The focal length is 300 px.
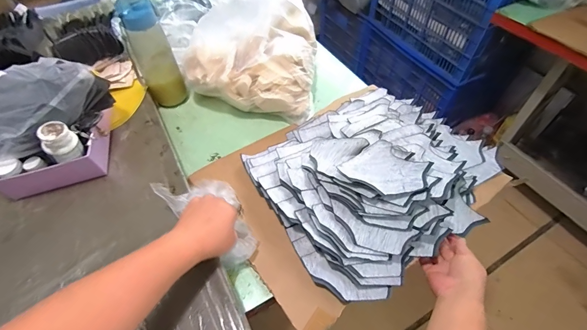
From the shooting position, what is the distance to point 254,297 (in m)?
0.471

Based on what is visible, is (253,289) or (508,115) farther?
(508,115)

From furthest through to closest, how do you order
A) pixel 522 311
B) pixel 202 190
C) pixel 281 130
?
1. pixel 522 311
2. pixel 281 130
3. pixel 202 190

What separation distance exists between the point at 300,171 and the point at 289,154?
0.049 meters

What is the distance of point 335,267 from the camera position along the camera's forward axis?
47.5 centimetres

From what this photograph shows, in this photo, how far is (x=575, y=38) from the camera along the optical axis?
86.1 centimetres

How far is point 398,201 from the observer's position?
478 millimetres

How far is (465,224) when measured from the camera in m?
0.513

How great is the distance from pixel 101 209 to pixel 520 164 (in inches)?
61.75

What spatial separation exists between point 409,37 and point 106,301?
151.4 centimetres

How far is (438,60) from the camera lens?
4.375 feet

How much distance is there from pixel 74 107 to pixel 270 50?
0.386 metres

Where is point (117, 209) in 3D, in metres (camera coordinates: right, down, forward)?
(-0.304, 0.077, 0.525)

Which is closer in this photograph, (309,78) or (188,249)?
(188,249)

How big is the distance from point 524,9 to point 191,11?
1.037 meters

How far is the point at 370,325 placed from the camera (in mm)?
1080

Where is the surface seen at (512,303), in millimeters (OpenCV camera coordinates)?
(973, 615, 1356)

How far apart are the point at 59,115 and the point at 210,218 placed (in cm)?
32.2

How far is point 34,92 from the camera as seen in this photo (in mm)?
480

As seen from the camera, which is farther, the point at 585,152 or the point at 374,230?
the point at 585,152

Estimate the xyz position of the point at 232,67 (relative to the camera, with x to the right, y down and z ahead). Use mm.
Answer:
(-126, -203, 633)

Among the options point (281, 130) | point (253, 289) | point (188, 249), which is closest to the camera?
point (188, 249)

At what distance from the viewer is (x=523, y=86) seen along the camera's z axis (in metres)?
1.473
